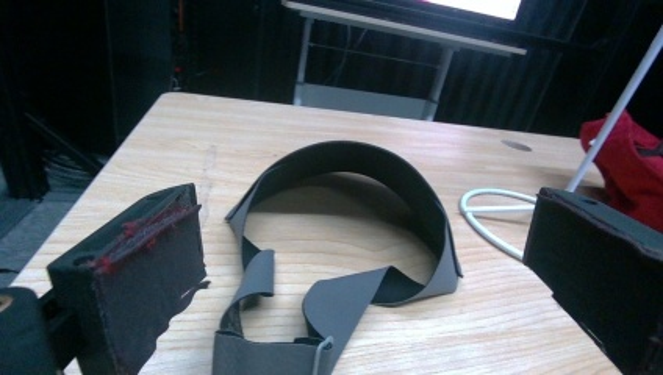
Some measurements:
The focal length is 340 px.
Could you tell me how far apart the point at x=548, y=228 and the point at x=216, y=46 really are?
A. 77 cm
B. 49 cm
C. 122 cm
D. 194 cm
D.
Camera-to-point at x=204, y=60 range?
A. 78 cm
B. 120 cm
C. 184 cm
D. 282 cm
C.
More than 4.3 cm between the camera and the point at x=548, y=228?
A. Yes
B. No
A.
